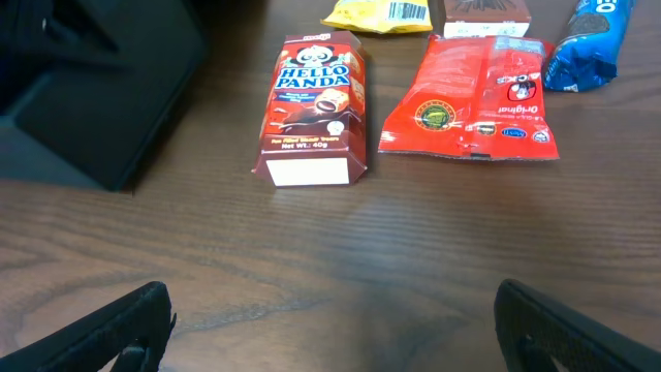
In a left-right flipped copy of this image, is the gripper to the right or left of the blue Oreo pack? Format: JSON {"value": "right"}
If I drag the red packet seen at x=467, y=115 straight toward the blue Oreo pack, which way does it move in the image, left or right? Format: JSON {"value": "right"}
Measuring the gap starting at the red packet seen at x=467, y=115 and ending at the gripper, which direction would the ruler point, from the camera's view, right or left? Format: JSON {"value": "left"}
